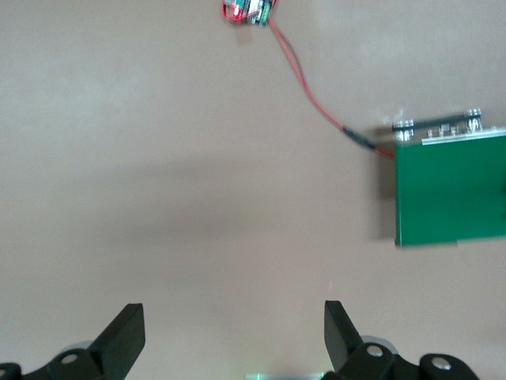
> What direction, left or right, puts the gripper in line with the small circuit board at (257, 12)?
Right
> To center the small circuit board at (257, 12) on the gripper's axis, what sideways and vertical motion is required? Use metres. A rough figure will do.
Right: 0.01 metres, up: 0.29 metres
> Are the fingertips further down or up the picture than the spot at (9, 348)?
Up
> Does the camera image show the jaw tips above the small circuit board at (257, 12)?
No
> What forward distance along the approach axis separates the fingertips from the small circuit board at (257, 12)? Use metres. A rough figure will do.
0.29 metres
